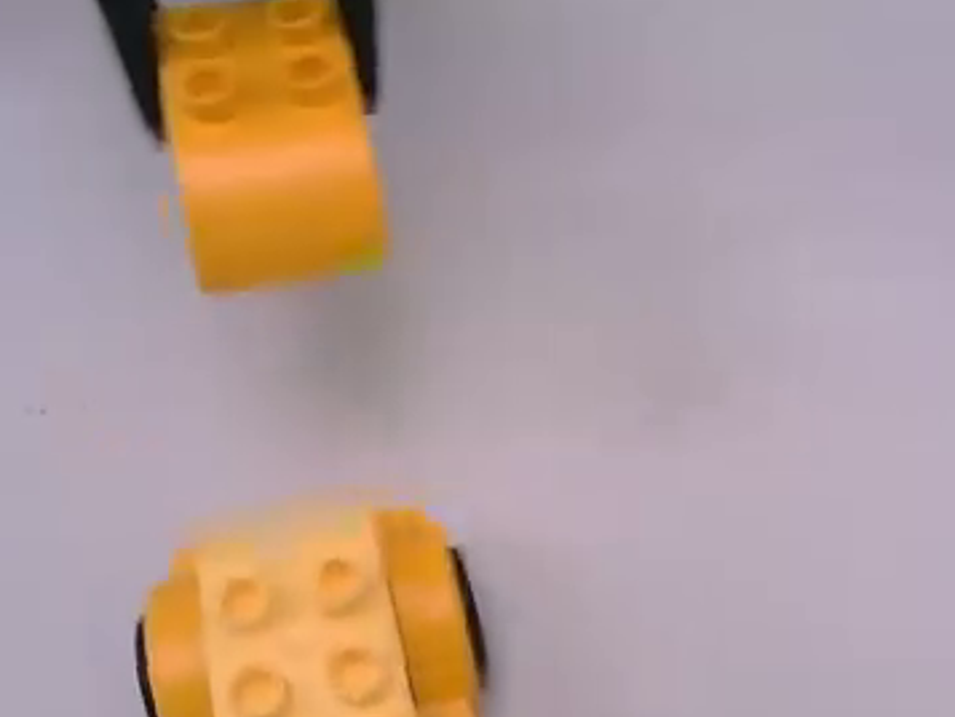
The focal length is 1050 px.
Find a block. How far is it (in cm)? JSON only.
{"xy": [271, 145], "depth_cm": 16.8}
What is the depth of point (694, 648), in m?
0.214
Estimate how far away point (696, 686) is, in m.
0.211
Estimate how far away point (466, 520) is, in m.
0.226
